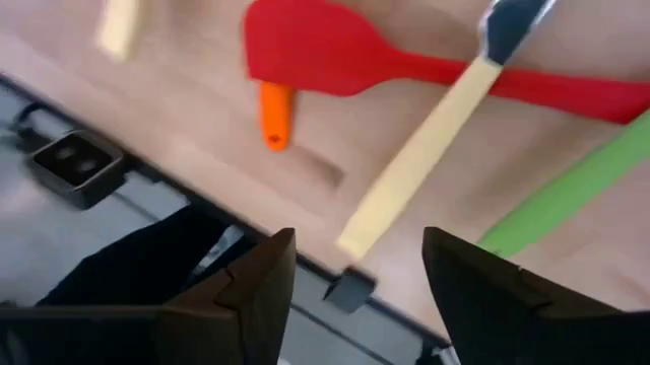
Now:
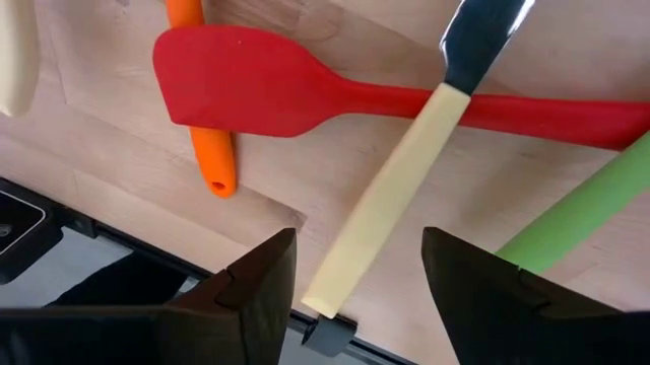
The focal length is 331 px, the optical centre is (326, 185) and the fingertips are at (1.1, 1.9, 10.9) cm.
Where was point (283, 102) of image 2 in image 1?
[344, 65]
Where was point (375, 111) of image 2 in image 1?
[419, 77]
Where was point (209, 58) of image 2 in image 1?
[290, 22]
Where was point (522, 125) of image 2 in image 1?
[542, 96]
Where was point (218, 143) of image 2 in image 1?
[281, 101]
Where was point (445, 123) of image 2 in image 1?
[475, 93]
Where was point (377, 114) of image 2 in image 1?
[421, 80]
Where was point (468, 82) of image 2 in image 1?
[499, 57]
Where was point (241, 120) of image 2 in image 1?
[305, 78]
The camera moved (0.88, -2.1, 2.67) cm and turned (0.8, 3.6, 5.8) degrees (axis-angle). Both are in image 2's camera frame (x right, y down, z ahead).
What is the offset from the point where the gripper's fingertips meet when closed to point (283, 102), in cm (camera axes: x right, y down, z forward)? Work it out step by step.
In image 1: (344, 65)
Lens distortion: small
Corrected for the turn = (344, 65) rotated by (-0.8, -3.6, -5.8) degrees = (311, 70)
Shift in y = 70 - 102 = -32 px
Pixels from centre = 70 - 185 = -115 px
Depth = (focal length * move down - pixels from centre * move ahead) / shift = (331 * (-2.1) - (-115) * 2.67) / (-32) = (-695.1 - (-307.05)) / (-32) = -388.05 / (-32) = 12.1 cm
Right of the camera = (x - centre x) * depth / focal length = (283 - 326) * 12.1 / 331 = -1.6 cm
Down from the camera = (y - centre y) * depth / focal length = (102 - 185) * 12.1 / 331 = -3.0 cm
Offset = (right, down, depth) - fingertips = (-1.6, -3.0, 12.1) - (1.1, 1.9, 10.9) = (-2.7, -4.9, 1.2) cm
Between the fingers? no
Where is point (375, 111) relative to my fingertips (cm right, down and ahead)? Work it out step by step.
In image 1: (419, 77)
Lens distortion: small
Corrected for the turn = (419, 77) rotated by (-0.8, -3.6, -5.8) degrees = (386, 76)
Shift in y = 76 - 111 = -35 px
Pixels from centre = 76 - 185 = -109 px
Depth = (focal length * move down - pixels from centre * move ahead) / shift = (331 * (-2.1) - (-109) * 2.67) / (-35) = (-695.1 - (-291.03)) / (-35) = -404.07 / (-35) = 11.5 cm
Right of the camera = (x - centre x) * depth / focal length = (375 - 326) * 11.5 / 331 = 1.7 cm
Down from the camera = (y - centre y) * depth / focal length = (111 - 185) * 11.5 / 331 = -2.6 cm
Offset = (right, down, depth) - fingertips = (1.7, -2.6, 11.5) - (1.1, 1.9, 10.9) = (0.6, -4.5, 0.6) cm
Between the fingers? no
